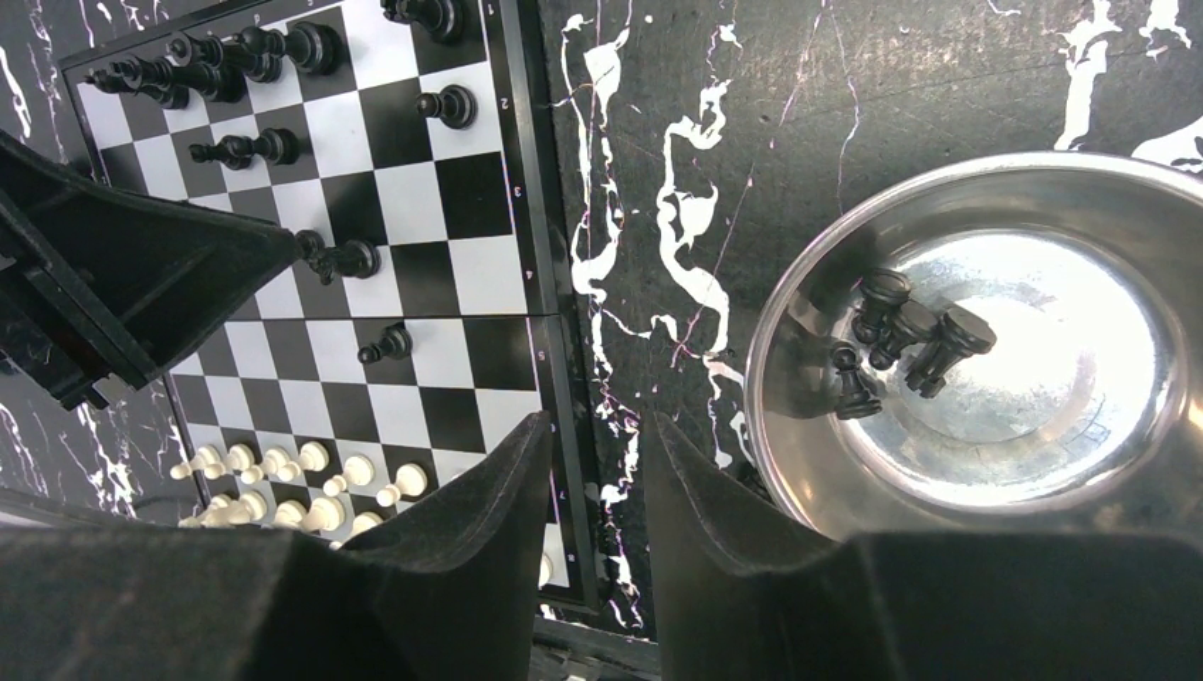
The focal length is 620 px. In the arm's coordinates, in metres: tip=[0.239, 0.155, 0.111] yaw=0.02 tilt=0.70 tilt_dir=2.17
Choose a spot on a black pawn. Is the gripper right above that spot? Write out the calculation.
Black pawn: pixel (966, 339)
Spot straight below the gripper: (707, 331)
Offset right in the picture: about 0.084 m
Offset up in the picture: about 0.010 m
Picture right, in the arm's axes = (cos(yaw), sin(yaw)) = (cos(0.02), sin(0.02)) = (1.000, 0.020)
Picture up, in the arm's axes = (-sin(yaw), cos(yaw)) = (-0.020, 1.000)
Move = offset right * picture right + offset up * picture up = 0.084 * (1.000, 0.020) + 0.010 * (-0.020, 1.000) = (0.084, 0.012) m
New position = tip + move = (0.239, 0.155) + (0.084, 0.012) = (0.323, 0.167) m
Distance to move = sqrt(0.084^2 + 0.012^2) = 0.085 m
Lined up (within 0.02 m)? 0.085 >= 0.02, so no
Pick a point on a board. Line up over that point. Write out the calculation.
Board: pixel (419, 187)
Spot straight below the gripper: (707, 331)
Offset right in the picture: about -0.118 m
Offset up in the picture: about 0.051 m
Picture right, in the arm's axes = (cos(yaw), sin(yaw)) = (cos(0.02), sin(0.02)) = (1.000, 0.020)
Picture up, in the arm's axes = (-sin(yaw), cos(yaw)) = (-0.020, 1.000)
Move = offset right * picture right + offset up * picture up = -0.118 * (1.000, 0.020) + 0.051 * (-0.020, 1.000) = (-0.119, 0.049) m
New position = tip + move = (0.239, 0.155) + (-0.119, 0.049) = (0.120, 0.204) m
Distance to move = sqrt((-0.119)^2 + 0.049^2) = 0.129 m
Lined up already (within 0.02 m)? 0.129 >= 0.02, so no
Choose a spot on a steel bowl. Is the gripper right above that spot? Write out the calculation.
Steel bowl: pixel (1046, 240)
Spot straight below the gripper: (707, 331)
Offset right in the picture: about 0.102 m
Offset up in the picture: about 0.040 m
Picture right, in the arm's axes = (cos(yaw), sin(yaw)) = (cos(0.02), sin(0.02)) = (1.000, 0.020)
Picture up, in the arm's axes = (-sin(yaw), cos(yaw)) = (-0.020, 1.000)
Move = offset right * picture right + offset up * picture up = 0.102 * (1.000, 0.020) + 0.040 * (-0.020, 1.000) = (0.101, 0.042) m
New position = tip + move = (0.239, 0.155) + (0.101, 0.042) = (0.340, 0.197) m
Distance to move = sqrt(0.101^2 + 0.042^2) = 0.109 m
Lined up (within 0.02 m)? 0.109 >= 0.02, so no
